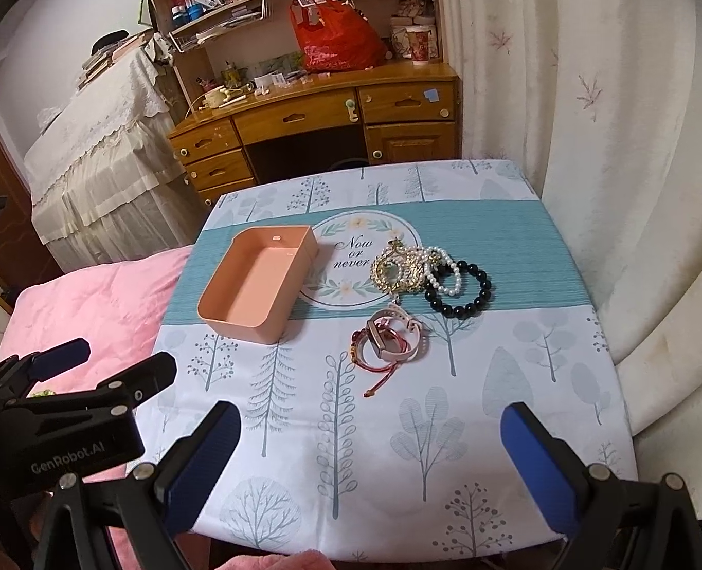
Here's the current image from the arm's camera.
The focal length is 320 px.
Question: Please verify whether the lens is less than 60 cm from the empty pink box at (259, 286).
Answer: Yes

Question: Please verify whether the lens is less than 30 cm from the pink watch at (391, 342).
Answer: No

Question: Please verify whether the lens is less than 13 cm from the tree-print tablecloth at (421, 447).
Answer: No

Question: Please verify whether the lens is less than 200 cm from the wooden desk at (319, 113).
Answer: Yes

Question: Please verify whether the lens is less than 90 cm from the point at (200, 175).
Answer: No

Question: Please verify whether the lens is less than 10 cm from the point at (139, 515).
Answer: Yes

